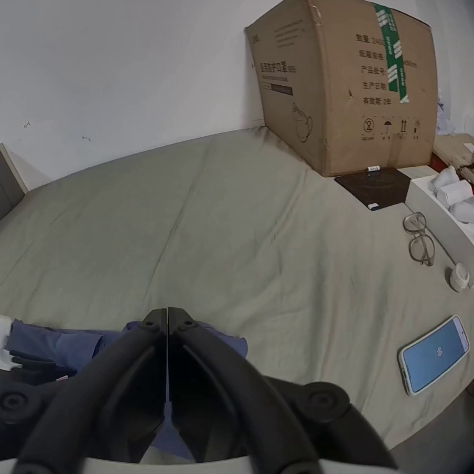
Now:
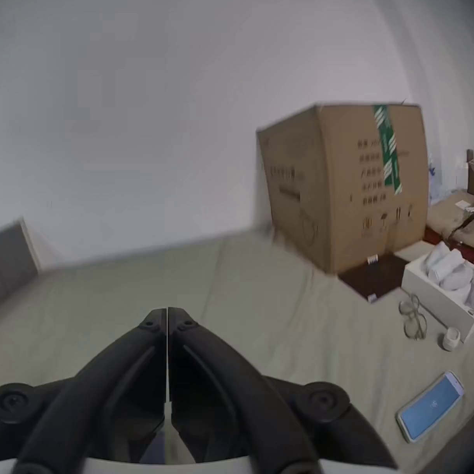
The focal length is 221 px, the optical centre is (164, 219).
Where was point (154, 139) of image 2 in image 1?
[131, 39]
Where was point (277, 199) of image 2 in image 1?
[269, 97]
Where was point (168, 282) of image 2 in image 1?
[149, 183]
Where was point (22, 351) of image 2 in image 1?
[5, 272]
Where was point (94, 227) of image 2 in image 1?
[75, 139]
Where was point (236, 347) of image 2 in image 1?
[216, 244]
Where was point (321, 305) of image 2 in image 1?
[314, 205]
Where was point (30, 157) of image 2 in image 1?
[2, 81]
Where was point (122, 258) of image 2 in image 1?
[105, 167]
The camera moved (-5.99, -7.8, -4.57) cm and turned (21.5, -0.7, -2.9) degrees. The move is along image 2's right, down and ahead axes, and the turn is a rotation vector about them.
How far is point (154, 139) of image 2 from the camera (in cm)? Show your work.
Match in image 1: (131, 39)
Lens distortion: too large to triangulate
Depth ~ 111.0 cm
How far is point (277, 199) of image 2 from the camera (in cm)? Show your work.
Match in image 1: (269, 97)
Lens distortion: too large to triangulate
Depth ~ 96.8 cm
